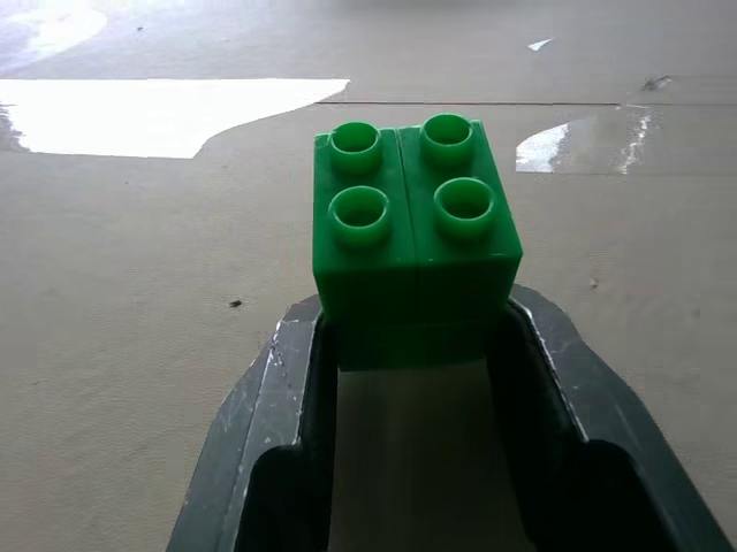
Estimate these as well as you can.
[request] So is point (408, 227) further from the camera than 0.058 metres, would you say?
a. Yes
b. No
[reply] a
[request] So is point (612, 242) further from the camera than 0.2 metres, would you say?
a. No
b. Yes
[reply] a
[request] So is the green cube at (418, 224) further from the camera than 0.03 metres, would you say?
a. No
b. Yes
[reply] b
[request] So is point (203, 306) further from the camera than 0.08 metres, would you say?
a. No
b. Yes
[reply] b
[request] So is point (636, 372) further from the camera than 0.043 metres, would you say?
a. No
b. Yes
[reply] b
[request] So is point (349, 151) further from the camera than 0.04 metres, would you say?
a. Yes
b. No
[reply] a
